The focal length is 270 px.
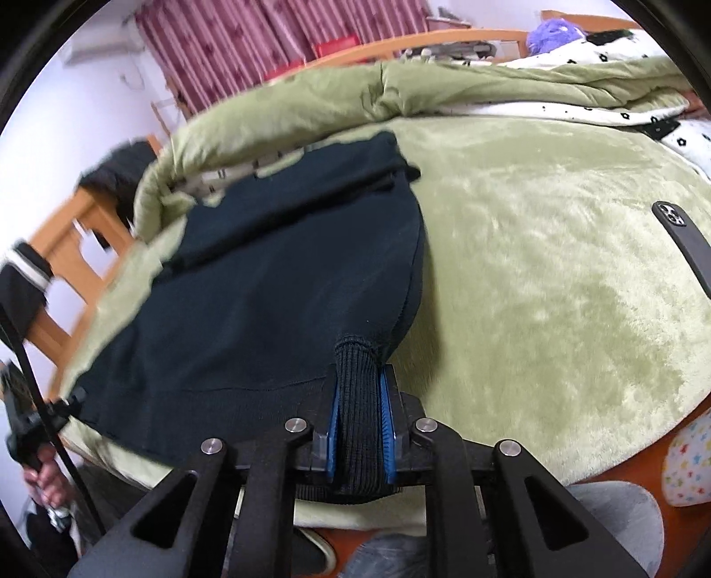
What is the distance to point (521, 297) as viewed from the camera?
0.573ft

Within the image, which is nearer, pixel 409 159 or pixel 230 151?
pixel 409 159

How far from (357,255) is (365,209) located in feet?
0.28

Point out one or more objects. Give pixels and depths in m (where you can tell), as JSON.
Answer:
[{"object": "dark navy sweatshirt", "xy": [267, 276], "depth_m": 0.315}, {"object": "green plush blanket", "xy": [556, 267], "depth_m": 0.178}, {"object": "black phone", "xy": [685, 249]}]

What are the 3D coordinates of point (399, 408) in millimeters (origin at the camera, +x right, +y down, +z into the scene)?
(14, 38, 94)

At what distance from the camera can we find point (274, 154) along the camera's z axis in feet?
2.14

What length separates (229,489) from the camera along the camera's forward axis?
6.0cm

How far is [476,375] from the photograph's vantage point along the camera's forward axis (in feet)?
0.51

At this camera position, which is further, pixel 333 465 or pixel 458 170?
pixel 458 170

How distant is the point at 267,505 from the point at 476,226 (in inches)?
10.24

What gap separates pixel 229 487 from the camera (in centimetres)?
6.0

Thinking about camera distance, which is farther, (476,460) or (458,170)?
(458,170)

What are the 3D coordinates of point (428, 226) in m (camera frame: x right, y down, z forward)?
(0.067, -0.077, 0.261)

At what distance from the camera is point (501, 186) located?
269 mm

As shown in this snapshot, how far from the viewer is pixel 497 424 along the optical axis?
13.4 centimetres

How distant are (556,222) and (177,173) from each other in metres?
0.95

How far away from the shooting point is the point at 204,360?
0.835ft

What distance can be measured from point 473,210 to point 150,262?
2.552 ft
